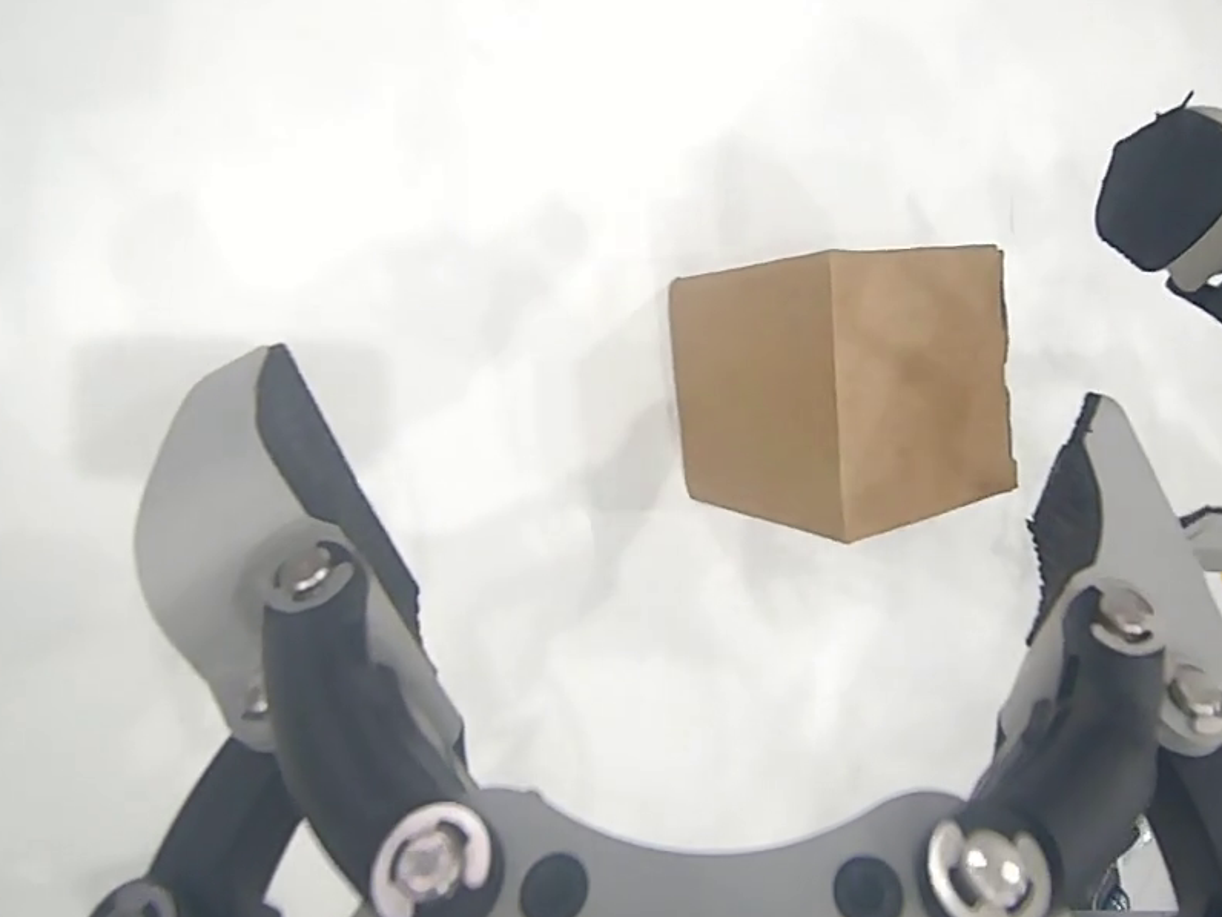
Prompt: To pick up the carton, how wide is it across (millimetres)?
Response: 109 millimeters.

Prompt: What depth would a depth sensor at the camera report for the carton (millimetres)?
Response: 200 millimeters.

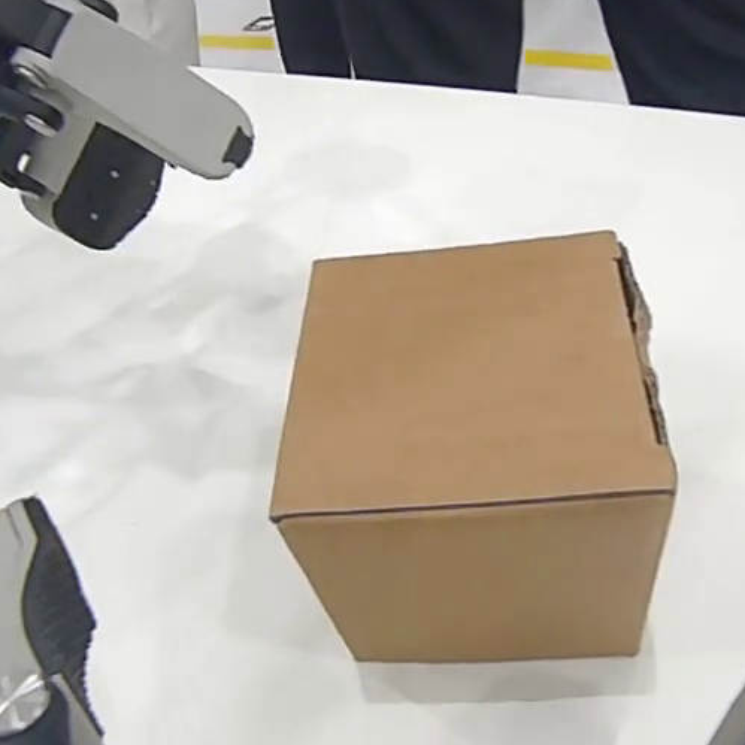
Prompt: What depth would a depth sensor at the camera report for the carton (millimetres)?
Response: 150 millimeters.

